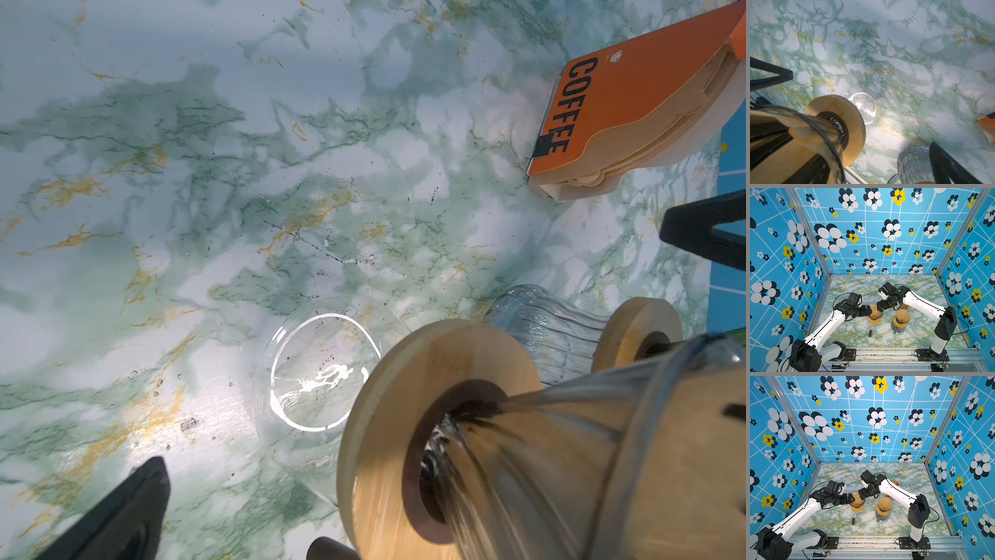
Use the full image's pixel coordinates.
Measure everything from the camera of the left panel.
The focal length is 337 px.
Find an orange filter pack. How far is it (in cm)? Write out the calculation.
Position in the image: (642, 100)
Opposite edges: (625, 41), (674, 162)
Size in the image = √((674 - 625)² + (162 - 41)²) = 131 px
Actual size ≈ 10.3 cm
Distance from the camera = focal length × actual size / size in the image = 337 × 10.3 / 131 = 26.5 cm
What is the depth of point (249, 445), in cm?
22.0
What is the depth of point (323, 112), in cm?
22.2
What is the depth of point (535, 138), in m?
0.315
